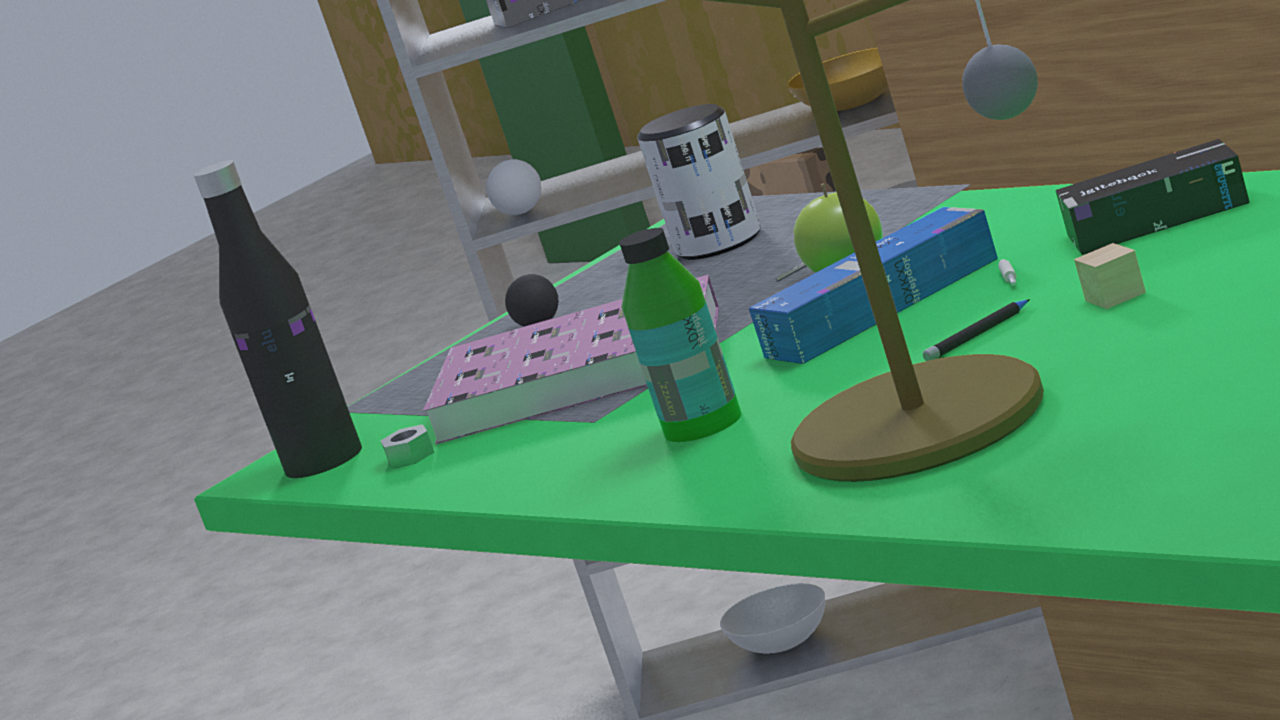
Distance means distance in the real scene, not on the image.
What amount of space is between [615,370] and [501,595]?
205.0cm

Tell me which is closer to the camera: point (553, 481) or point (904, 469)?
point (904, 469)

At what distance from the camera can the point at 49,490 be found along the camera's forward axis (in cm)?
512.2

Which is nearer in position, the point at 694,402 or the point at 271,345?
the point at 694,402

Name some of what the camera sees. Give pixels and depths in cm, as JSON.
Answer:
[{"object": "nut", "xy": [407, 446], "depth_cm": 179.1}, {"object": "pen", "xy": [973, 330], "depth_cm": 166.9}]

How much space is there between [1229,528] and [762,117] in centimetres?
192.9

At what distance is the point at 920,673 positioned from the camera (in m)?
3.123

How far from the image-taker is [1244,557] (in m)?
1.244

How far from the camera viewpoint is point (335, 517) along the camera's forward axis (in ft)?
5.806

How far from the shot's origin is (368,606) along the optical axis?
3938mm

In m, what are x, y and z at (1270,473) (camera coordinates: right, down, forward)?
(0.329, 0.059, 1.327)

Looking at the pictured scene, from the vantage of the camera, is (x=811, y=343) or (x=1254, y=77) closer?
(x=811, y=343)

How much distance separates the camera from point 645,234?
164.4cm

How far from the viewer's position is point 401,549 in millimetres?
4136

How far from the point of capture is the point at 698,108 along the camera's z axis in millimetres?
2072

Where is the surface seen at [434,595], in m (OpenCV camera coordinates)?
(-0.314, 0.360, 3.894)

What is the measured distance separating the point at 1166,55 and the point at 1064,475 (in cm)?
91.1

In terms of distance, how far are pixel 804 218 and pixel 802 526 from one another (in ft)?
1.516
